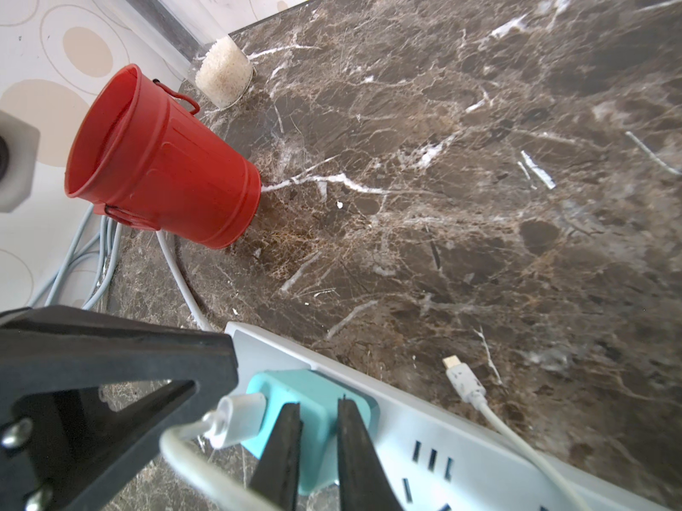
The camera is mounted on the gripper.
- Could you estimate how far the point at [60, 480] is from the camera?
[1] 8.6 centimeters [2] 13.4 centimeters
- 1
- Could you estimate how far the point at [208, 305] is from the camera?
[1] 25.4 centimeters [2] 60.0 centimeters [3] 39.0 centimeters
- 1
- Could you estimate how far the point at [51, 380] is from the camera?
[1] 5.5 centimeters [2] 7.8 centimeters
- 2
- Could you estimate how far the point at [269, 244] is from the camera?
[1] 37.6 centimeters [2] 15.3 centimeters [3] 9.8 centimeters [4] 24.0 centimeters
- 4
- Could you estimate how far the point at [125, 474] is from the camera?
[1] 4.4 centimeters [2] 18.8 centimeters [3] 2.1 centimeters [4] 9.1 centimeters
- 4
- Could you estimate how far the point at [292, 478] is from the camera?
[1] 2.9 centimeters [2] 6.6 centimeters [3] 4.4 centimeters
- 2
